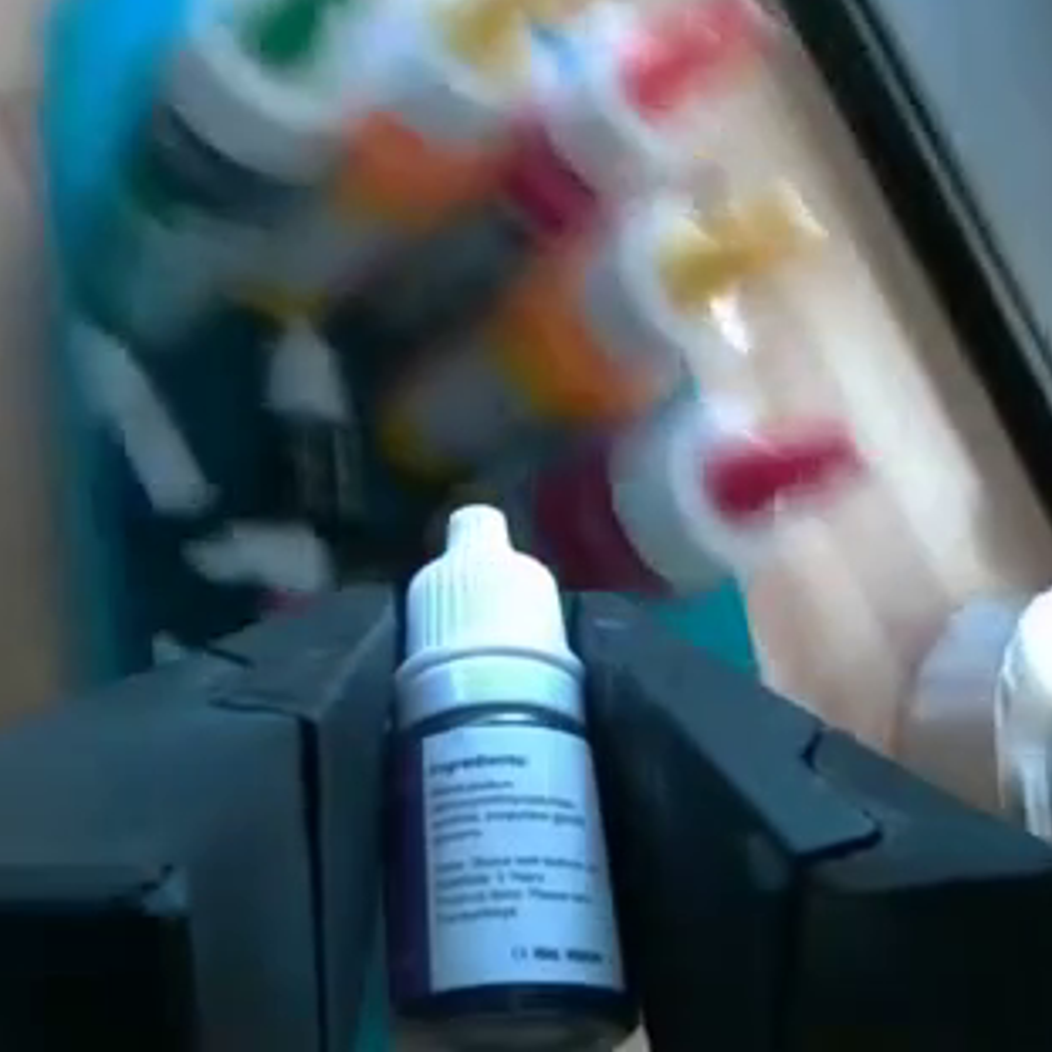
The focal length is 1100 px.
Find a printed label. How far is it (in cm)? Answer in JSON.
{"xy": [495, 799], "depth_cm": 8.3}
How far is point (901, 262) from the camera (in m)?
0.39
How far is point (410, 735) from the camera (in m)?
0.09
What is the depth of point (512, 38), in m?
0.18
